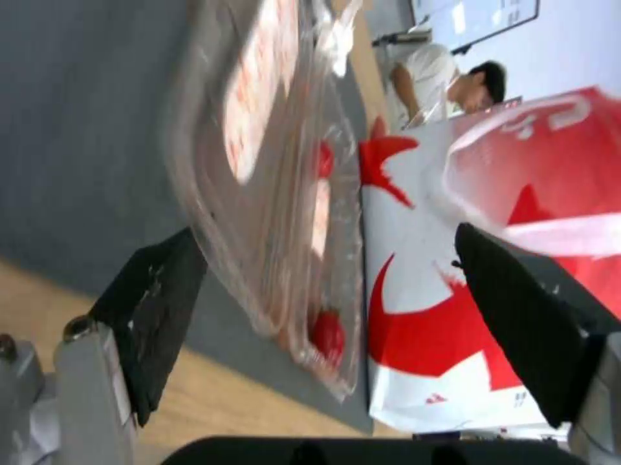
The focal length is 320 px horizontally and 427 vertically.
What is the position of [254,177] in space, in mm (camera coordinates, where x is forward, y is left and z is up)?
(195, 35, 26)

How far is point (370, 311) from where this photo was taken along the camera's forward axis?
14.41 inches

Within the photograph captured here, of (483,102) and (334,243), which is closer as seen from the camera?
(334,243)

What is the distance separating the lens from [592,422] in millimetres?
71

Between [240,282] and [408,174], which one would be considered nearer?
[240,282]

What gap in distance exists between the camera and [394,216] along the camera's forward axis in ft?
1.23

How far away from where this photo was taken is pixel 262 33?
0.671ft

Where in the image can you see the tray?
[272,194]

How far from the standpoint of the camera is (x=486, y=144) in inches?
13.17

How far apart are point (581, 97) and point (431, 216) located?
16.2cm

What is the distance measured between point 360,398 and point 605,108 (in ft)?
1.02

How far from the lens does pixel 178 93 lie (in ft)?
0.47

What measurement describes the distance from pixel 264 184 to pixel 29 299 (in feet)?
0.44

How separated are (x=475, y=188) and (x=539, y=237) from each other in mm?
78

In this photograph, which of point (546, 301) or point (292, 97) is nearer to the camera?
point (546, 301)

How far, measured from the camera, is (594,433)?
7.1 centimetres

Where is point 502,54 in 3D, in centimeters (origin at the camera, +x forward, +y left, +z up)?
(292.7, -180.5, 126.0)

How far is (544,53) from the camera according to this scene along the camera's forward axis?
2.80 metres
